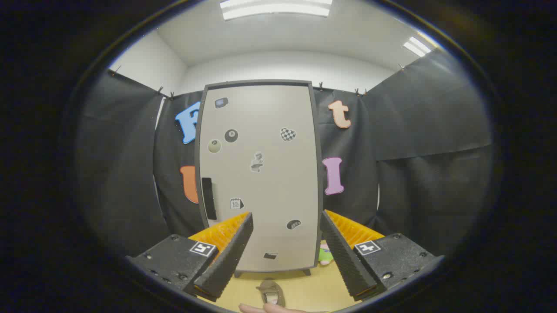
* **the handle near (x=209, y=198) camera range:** 13.6 inches
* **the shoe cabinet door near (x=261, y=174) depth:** 15.2 inches
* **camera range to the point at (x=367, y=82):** 47.3 inches
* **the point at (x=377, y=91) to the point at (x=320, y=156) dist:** 41.5 inches
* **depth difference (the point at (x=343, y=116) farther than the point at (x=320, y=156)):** 26.3 inches
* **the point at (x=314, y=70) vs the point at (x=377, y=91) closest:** the point at (x=377, y=91)
